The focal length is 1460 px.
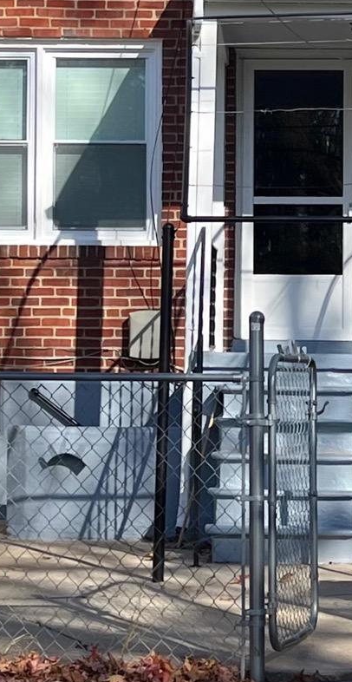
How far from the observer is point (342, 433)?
916 centimetres

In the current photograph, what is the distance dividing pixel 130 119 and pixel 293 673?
5.63 meters

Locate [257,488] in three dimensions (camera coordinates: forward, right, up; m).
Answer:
(5.96, 0.33, -0.60)

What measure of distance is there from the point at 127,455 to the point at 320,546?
1.51 m

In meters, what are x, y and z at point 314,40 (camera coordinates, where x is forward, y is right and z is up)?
(10.84, 1.04, 2.26)

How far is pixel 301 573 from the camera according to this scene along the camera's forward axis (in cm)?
709

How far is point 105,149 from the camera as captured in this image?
11.0 metres

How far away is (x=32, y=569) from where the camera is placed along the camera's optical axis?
8.69m

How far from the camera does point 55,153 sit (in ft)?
36.1

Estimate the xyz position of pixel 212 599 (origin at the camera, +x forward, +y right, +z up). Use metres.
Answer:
(7.90, 0.20, -1.37)

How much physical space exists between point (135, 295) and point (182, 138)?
1.22 meters

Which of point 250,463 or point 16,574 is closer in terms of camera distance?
point 250,463

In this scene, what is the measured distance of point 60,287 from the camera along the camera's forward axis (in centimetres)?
1088

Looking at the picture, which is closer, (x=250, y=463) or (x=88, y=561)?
(x=250, y=463)

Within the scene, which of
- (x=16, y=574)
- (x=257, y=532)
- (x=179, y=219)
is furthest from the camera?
(x=179, y=219)

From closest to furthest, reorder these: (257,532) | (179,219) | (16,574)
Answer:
1. (257,532)
2. (16,574)
3. (179,219)

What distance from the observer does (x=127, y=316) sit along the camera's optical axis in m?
10.8

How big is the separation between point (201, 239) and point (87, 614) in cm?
335

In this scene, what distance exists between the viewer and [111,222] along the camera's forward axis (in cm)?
1098

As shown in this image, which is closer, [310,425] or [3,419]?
[310,425]

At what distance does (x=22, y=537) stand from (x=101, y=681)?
3658mm

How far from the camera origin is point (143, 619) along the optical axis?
24.0ft

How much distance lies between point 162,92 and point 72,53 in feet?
2.53
